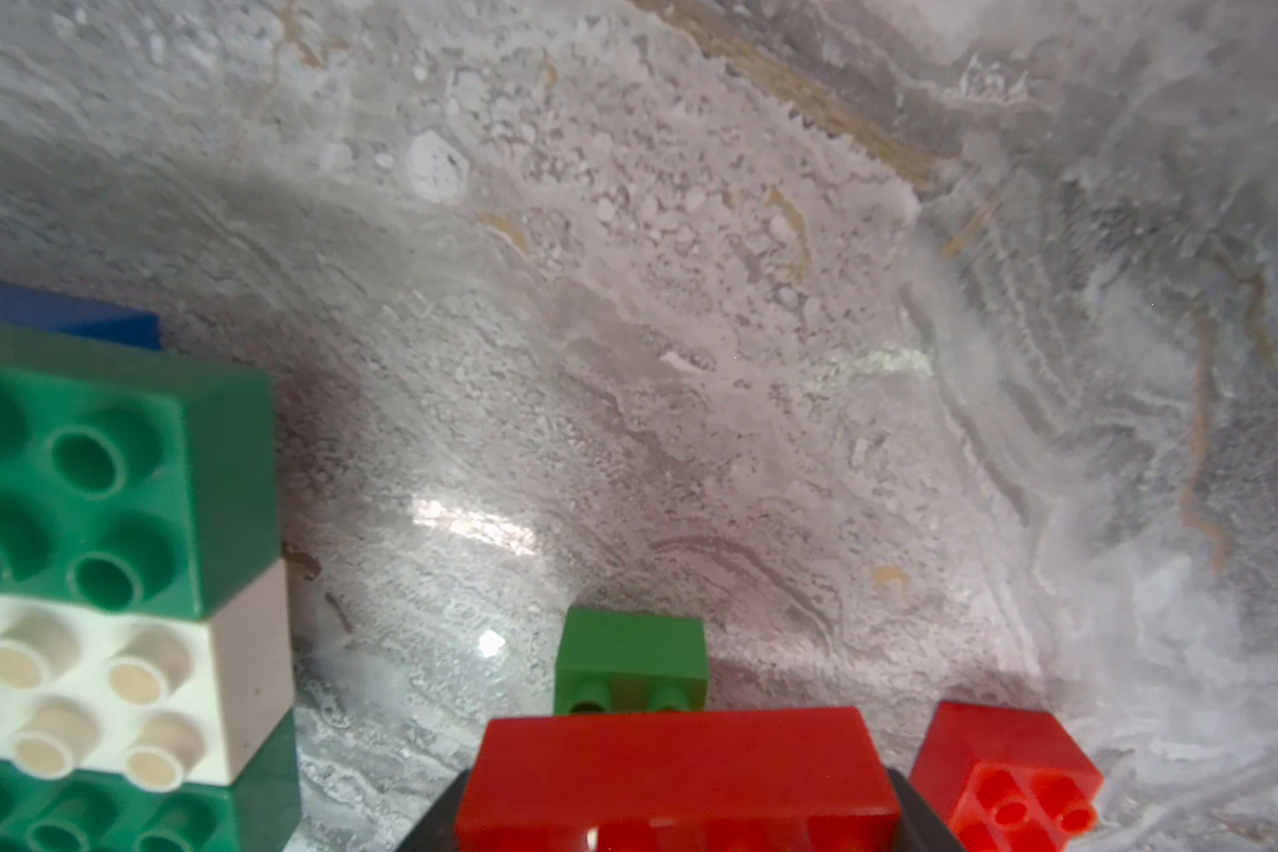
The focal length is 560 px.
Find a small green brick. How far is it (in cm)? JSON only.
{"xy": [631, 655], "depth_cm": 11.7}
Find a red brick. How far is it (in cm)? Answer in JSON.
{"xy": [677, 824], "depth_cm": 7.7}
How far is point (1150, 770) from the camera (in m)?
0.155
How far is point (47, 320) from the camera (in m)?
0.089
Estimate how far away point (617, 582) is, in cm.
12.7
